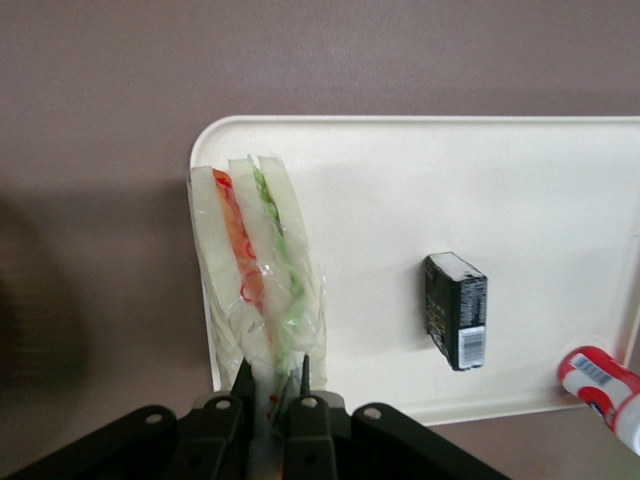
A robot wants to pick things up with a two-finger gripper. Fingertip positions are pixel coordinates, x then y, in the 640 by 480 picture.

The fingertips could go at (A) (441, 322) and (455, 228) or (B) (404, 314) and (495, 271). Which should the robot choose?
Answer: B

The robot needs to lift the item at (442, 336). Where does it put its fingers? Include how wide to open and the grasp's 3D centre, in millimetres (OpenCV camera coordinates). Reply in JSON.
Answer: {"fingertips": [[408, 288], [487, 320]], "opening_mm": 77, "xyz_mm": [99, 47, 302]}

